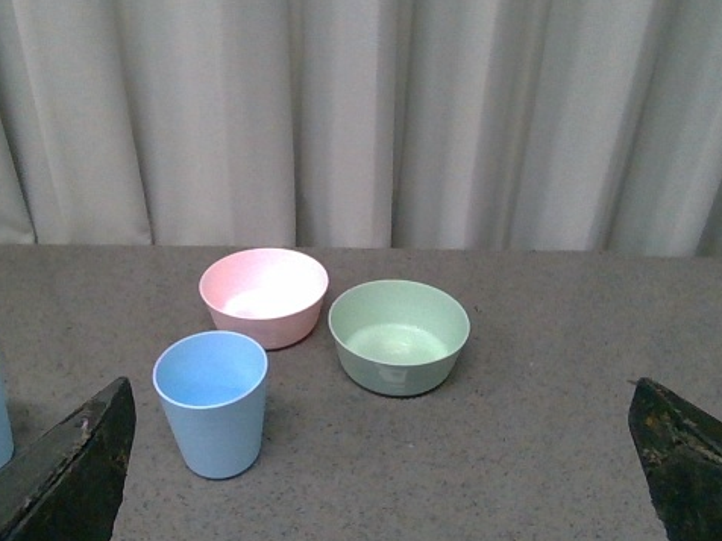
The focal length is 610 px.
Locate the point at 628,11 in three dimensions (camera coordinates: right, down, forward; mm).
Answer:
(257, -250, 590)

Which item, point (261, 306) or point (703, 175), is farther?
point (703, 175)

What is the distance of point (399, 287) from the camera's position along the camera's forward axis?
0.568 m

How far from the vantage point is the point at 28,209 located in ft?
2.290

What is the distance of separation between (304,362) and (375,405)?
79 millimetres

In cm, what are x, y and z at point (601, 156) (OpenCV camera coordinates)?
(26.1, -12.4, 67.2)

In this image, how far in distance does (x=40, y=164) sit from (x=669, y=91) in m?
0.700

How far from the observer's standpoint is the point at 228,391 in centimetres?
45.4

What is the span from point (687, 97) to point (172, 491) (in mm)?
637

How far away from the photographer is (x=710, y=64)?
0.634 metres

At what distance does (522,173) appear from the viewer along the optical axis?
0.727 metres

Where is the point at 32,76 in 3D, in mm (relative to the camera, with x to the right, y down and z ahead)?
(-324, -192, 569)

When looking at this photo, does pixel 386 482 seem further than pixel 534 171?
No

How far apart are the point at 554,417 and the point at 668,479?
1.371 ft

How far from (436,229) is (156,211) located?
33.4 centimetres

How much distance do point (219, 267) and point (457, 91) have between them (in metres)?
0.310

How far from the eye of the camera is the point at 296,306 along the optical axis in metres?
0.598

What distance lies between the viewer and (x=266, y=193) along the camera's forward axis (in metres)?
0.670

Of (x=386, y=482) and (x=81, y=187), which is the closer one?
(x=386, y=482)

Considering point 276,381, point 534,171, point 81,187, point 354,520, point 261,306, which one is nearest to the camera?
point 354,520

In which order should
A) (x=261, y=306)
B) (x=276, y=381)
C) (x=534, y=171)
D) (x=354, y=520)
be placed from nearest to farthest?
(x=354, y=520)
(x=276, y=381)
(x=261, y=306)
(x=534, y=171)

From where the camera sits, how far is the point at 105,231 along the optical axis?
694mm

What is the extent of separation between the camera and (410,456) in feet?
1.471
